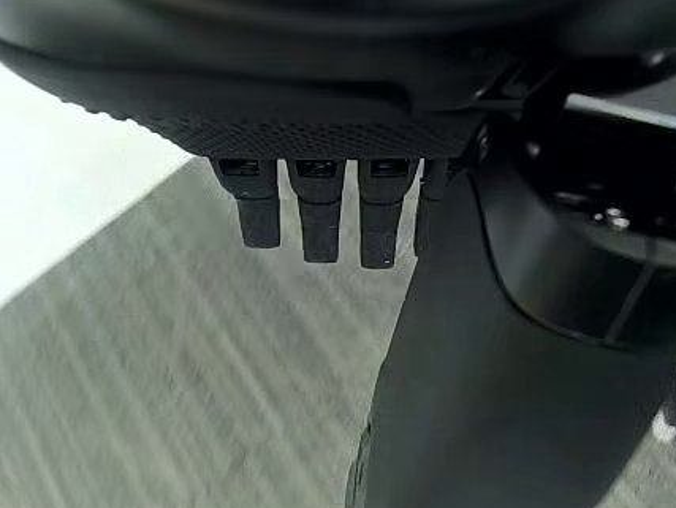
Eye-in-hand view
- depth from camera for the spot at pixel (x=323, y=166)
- 13.7 cm
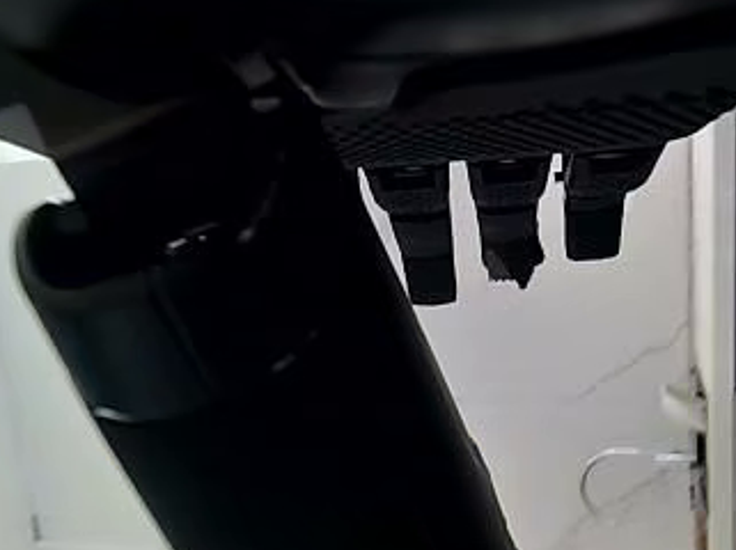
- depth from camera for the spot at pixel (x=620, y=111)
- 7.0 cm
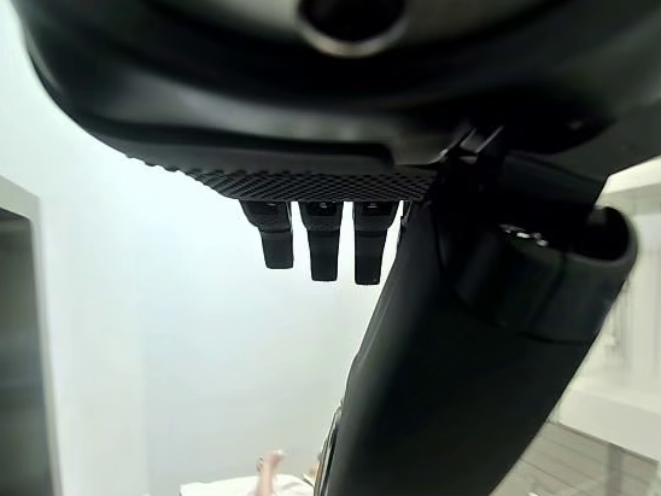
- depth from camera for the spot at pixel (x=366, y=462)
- 6.9 cm
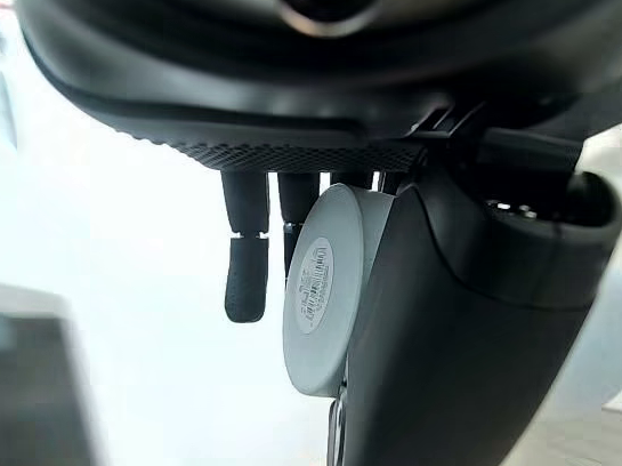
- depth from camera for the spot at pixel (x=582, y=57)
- 4.4 cm
